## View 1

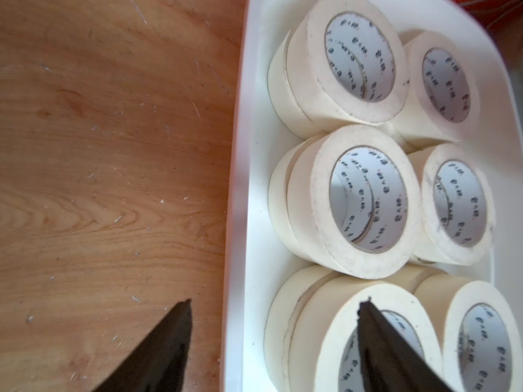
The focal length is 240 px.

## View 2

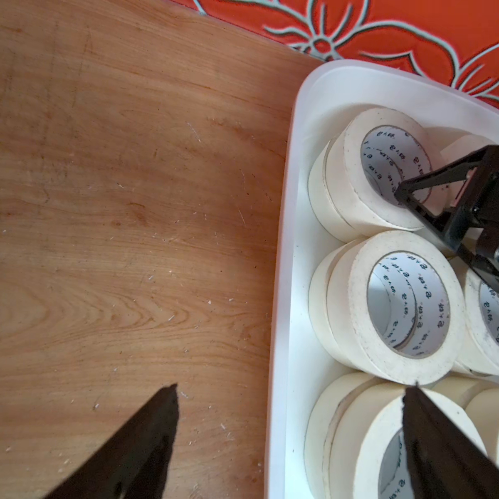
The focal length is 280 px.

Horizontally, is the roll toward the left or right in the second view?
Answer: Right.
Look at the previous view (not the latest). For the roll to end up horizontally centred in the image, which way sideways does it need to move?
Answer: Left.
